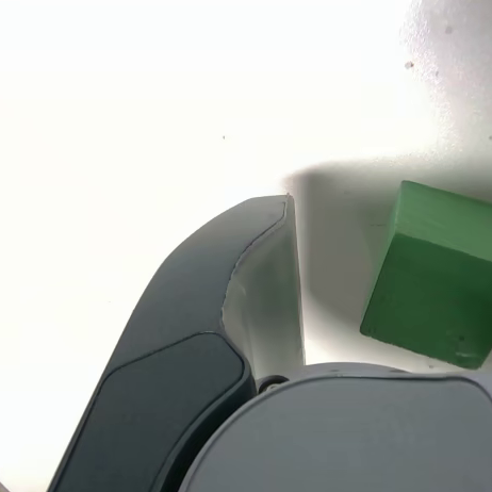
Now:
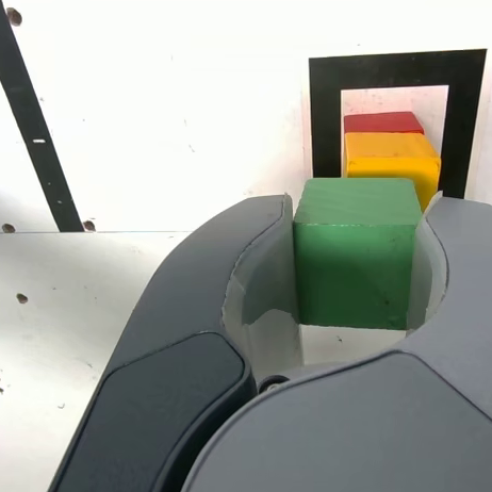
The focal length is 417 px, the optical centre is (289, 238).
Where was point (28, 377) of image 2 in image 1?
out of view
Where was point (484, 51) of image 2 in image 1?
out of view
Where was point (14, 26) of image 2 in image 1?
out of view
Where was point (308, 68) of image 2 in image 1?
out of view
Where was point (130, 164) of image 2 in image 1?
out of view
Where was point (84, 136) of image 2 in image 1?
out of view
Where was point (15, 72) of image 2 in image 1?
out of view
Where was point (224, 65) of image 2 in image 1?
out of view
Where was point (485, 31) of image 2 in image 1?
out of view
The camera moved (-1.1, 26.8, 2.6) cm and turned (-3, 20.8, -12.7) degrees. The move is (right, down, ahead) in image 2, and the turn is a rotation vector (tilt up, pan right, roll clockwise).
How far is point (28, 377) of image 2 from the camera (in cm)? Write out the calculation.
Same point in image 1: out of view, so can't triangulate
Depth ~ 39.2 cm
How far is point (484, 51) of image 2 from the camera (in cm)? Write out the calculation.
Same point in image 1: out of view, so can't triangulate
Depth ~ 22.6 cm
